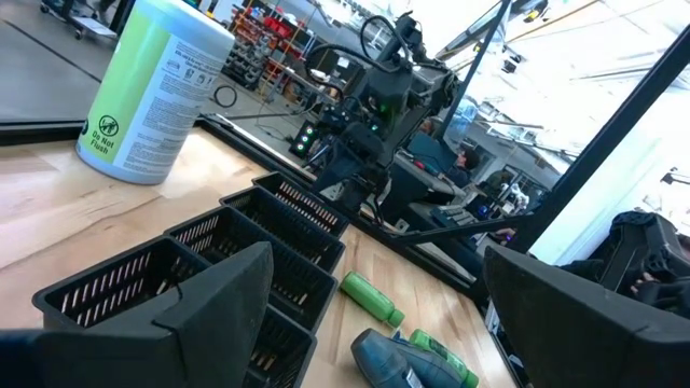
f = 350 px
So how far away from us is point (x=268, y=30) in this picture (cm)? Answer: 437.0cm
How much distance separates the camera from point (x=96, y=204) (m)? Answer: 0.367m
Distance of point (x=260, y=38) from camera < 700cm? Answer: yes
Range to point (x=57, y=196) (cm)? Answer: 34.3cm
